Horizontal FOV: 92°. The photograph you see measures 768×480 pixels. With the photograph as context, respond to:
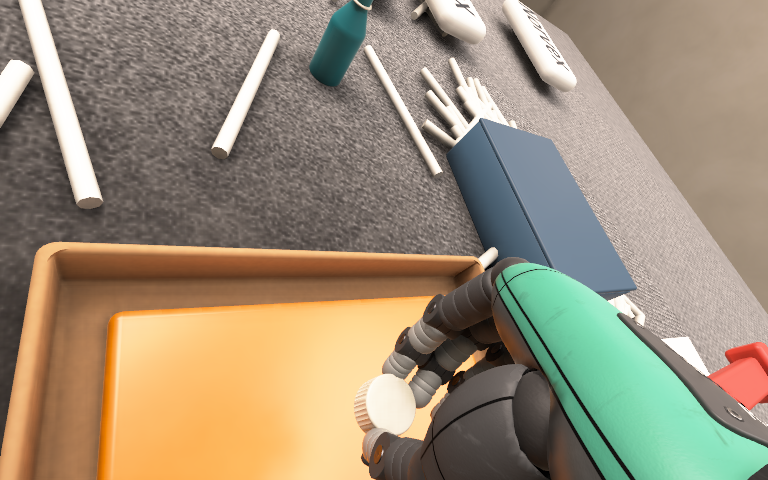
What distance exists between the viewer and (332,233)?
396 millimetres

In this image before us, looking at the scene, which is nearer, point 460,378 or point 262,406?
point 460,378

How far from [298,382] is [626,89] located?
2269 millimetres

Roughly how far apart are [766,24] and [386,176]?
1995 millimetres

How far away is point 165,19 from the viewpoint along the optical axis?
0.42m

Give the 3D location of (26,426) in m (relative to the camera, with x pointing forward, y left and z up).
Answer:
(0.176, 0.169, -0.088)

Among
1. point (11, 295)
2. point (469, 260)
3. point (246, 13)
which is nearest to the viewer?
point (11, 295)

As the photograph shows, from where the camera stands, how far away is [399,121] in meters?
0.58

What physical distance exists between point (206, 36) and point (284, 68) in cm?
9.5

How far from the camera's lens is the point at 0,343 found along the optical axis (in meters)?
0.22

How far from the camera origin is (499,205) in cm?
50.7

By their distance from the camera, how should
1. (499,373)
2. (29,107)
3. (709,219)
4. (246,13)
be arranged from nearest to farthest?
(499,373) < (29,107) < (246,13) < (709,219)

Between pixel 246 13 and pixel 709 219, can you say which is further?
pixel 709 219

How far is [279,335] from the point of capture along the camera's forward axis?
285 millimetres

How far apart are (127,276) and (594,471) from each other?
11.45 inches

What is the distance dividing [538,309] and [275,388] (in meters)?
0.22

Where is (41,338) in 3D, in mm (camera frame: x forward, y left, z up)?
(195, 180, -52)

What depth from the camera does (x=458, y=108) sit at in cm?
71.5

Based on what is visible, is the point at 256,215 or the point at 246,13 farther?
the point at 246,13

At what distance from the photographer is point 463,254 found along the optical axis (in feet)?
1.63

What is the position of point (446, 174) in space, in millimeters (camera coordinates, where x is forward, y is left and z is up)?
(574, -97, 101)

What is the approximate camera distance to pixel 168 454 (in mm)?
216

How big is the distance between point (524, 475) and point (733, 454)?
40 mm
